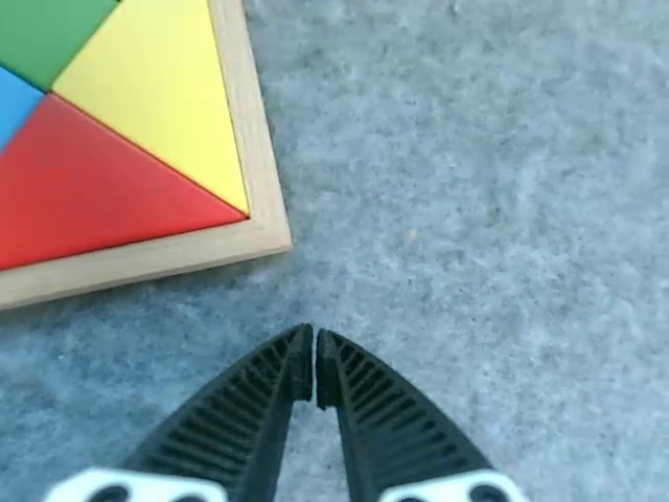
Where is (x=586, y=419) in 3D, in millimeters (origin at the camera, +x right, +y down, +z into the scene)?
(70, 49, 139)

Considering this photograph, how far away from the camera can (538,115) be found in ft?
0.501

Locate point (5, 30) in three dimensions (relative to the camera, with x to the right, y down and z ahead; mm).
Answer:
(-101, -65, 138)

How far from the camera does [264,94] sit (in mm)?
150

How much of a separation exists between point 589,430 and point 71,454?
0.482ft

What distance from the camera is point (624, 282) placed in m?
0.145

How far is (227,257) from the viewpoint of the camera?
133mm

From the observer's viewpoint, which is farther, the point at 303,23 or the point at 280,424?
the point at 303,23

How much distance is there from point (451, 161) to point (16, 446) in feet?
0.493

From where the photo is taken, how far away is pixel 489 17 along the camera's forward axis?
0.157 metres

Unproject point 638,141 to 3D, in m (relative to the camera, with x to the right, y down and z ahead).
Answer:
(0.094, -0.035, 0.153)

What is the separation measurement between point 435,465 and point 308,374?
1.80 inches

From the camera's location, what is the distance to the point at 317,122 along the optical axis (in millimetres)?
149

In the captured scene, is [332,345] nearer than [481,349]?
Yes

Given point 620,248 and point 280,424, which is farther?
point 620,248

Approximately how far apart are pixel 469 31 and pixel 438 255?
7.6 centimetres

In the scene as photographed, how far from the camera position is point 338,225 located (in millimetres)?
144

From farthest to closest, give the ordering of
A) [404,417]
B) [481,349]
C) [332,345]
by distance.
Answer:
[481,349] → [332,345] → [404,417]

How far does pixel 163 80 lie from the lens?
0.139 metres

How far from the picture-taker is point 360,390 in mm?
103

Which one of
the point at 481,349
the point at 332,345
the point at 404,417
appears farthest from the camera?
the point at 481,349

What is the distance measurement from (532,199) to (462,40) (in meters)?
0.057

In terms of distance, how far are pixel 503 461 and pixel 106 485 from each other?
0.350 ft
